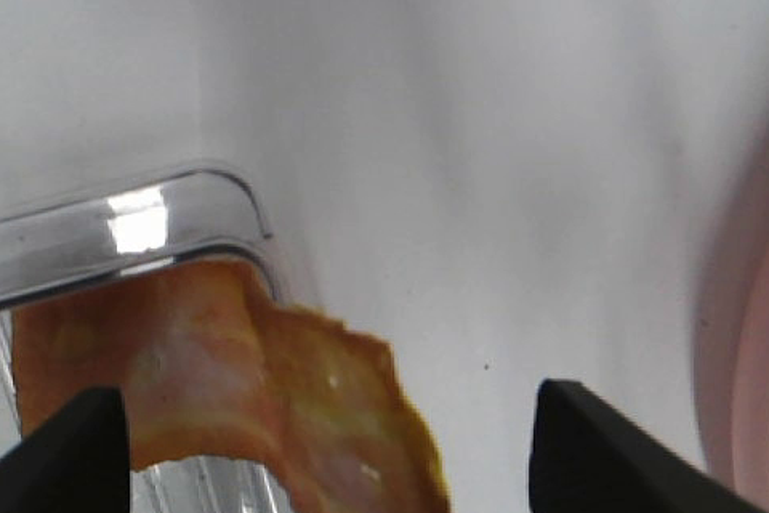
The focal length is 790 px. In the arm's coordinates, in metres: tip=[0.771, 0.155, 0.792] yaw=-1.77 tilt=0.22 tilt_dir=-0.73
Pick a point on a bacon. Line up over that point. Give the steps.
Bacon: at (228, 372)
Spot straight below the gripper: (326, 440)
Gap right in the image ≈ -0.014 m
Gap up in the image ≈ -0.008 m, ignoring height (the point only appears above the landing spot because of the viewpoint)
Image right, in the arm's axes = (cos(yaw), sin(yaw)) = (cos(-1.77), sin(-1.77)) = (-0.198, -0.980)
Image up, in the arm's axes = (-sin(yaw), cos(yaw)) = (0.980, -0.198)
Move = gap right × image right + gap up × image up = -0.014 × (-0.198, -0.980) + (-0.008) × (0.980, -0.198) = (-0.005, 0.015) m
Target = tip + move = (0.771, 0.155) + (-0.005, 0.015) = (0.766, 0.170) m
Length of the move = √((-0.005)² + 0.015²) = 0.016 m
Lined up already (within 0.02 m)? 0.016 < 0.02, so yes
